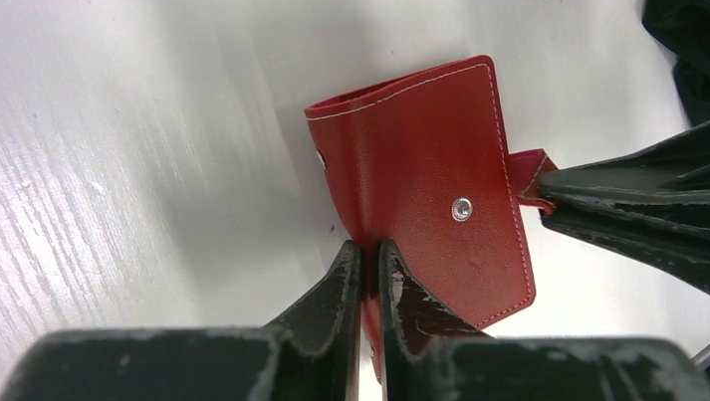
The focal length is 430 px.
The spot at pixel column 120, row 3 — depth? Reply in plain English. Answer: Estimated at 12.3 cm.
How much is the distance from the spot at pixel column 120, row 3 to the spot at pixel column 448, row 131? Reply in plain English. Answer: The distance is about 10.6 cm.
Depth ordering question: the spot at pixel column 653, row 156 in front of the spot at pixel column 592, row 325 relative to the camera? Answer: yes
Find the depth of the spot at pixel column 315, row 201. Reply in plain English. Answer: I'd say 15.3 cm.
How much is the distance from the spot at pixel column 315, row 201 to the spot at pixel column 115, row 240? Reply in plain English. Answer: I'd say 6.2 cm.
